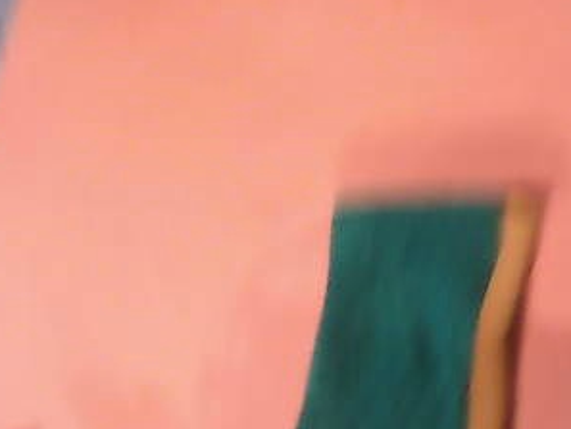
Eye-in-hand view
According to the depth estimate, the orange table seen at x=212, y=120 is 45.3 centimetres from the camera.
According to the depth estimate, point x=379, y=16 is 39.9 centimetres from the camera.
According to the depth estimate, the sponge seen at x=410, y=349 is 29.9 centimetres from the camera.
